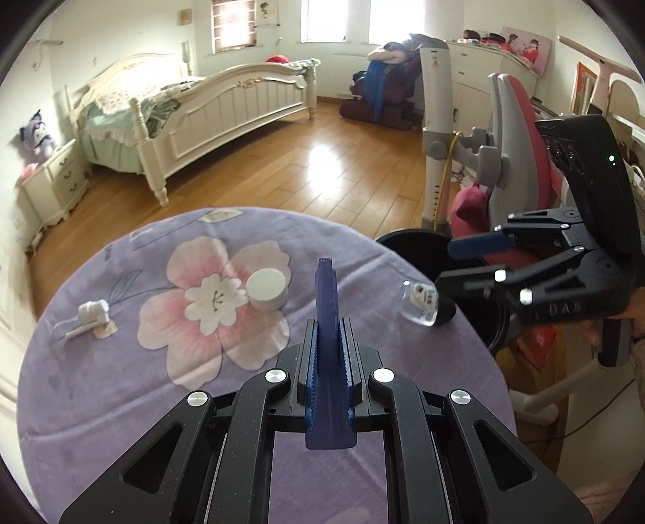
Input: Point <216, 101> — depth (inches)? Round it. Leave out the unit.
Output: 50
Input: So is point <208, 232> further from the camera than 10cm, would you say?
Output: Yes
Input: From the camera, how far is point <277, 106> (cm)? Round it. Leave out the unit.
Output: 184
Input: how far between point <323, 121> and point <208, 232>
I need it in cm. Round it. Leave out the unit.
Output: 253
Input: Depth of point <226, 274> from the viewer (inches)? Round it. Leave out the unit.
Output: 9
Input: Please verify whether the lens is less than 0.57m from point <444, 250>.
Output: Yes
